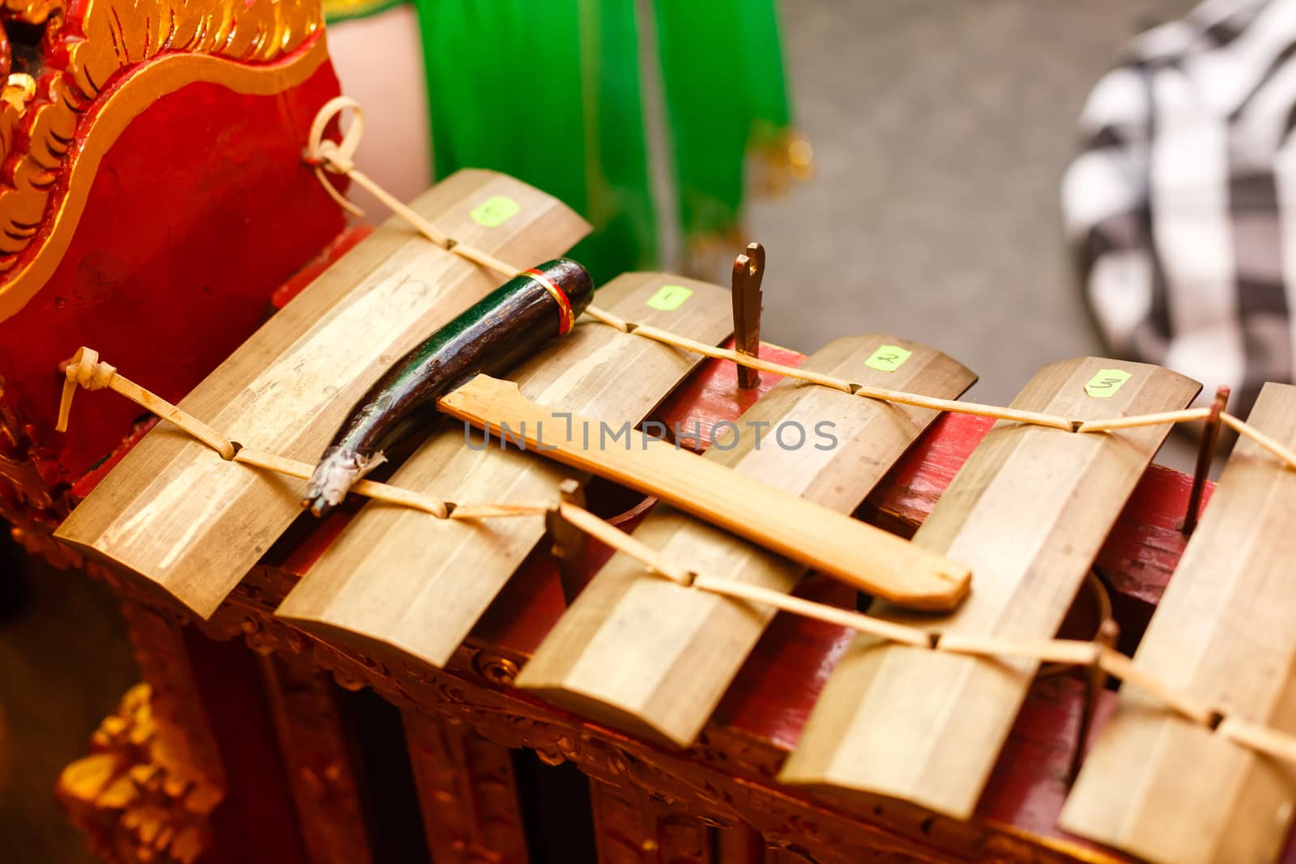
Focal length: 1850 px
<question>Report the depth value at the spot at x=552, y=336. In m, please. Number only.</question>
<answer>0.723</answer>
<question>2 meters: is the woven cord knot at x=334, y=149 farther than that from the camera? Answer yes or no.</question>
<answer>no</answer>
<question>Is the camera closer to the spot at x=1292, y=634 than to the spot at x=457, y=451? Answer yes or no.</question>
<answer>yes</answer>
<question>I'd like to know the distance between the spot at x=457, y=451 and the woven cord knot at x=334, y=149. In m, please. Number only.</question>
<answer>0.189</answer>
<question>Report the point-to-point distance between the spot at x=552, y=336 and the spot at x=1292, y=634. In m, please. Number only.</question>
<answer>0.296</answer>
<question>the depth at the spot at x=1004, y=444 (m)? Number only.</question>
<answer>0.659</answer>
